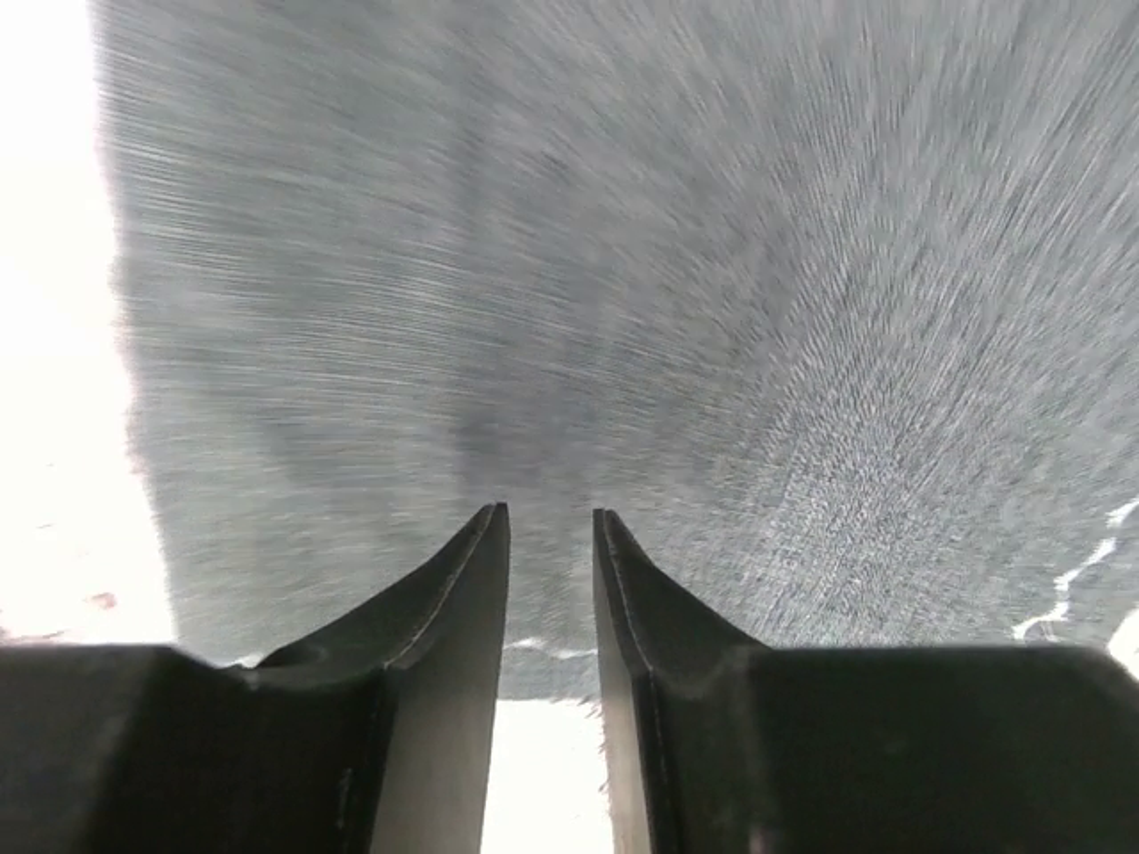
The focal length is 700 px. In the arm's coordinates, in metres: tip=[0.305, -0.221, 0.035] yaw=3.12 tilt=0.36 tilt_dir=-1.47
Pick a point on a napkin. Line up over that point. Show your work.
Napkin: pixel (623, 267)
Where the gripper would land: (550, 480)
Gap right in the image ≈ 0.016 m
Gap up in the image ≈ 0.051 m
Image right, in the arm's axes = (cos(yaw), sin(yaw)) = (cos(3.12), sin(3.12)) = (-1.000, 0.022)
Image up, in the arm's axes = (-sin(yaw), cos(yaw)) = (-0.022, -1.000)
Move = gap right × image right + gap up × image up = 0.016 × (-1.000, 0.022) + 0.051 × (-0.022, -1.000) = (-0.017, -0.051) m
New position = tip + move = (0.305, -0.221) + (-0.017, -0.051) = (0.288, -0.272) m
Distance to move = √((-0.017)² + (-0.051)²) = 0.054 m
Lined up to begin with (within 0.02 m)? 0.054 ≥ 0.02, so no
